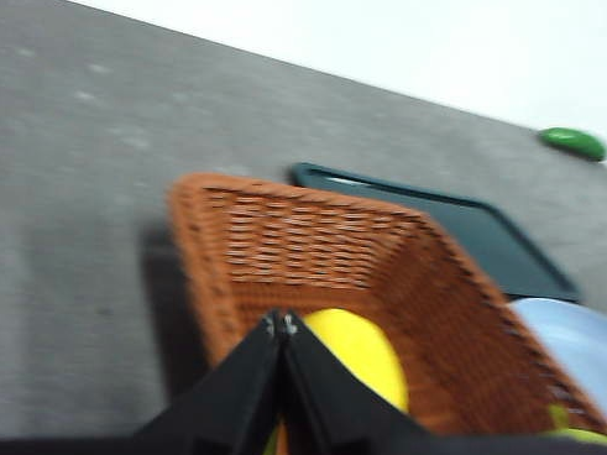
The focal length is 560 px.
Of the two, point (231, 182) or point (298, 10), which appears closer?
point (231, 182)

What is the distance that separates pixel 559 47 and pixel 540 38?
0.048m

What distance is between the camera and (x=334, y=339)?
0.788 feet

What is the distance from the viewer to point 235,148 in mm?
515

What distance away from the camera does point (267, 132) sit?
0.576m

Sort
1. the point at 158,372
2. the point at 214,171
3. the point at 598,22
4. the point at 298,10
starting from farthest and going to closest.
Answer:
the point at 598,22 > the point at 298,10 > the point at 214,171 > the point at 158,372

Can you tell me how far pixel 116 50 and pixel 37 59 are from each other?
11.3 cm

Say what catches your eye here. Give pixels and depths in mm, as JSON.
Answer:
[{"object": "basket", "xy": [297, 254], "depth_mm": 355}, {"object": "lemon", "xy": [360, 357], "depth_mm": 238}]

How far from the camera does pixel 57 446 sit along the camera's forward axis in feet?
0.184

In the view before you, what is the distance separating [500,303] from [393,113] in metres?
0.536

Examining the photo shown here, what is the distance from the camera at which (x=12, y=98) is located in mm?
429

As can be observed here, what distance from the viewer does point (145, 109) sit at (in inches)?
20.01

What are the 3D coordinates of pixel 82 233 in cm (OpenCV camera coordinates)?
(-13.3, 0.3, 33.2)

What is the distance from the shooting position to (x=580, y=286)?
574mm

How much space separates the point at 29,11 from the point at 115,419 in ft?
1.682

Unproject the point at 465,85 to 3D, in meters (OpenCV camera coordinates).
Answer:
(0.277, -0.243, 0.973)

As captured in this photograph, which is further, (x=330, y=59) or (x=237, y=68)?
(x=330, y=59)

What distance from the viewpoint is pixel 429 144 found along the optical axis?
771mm
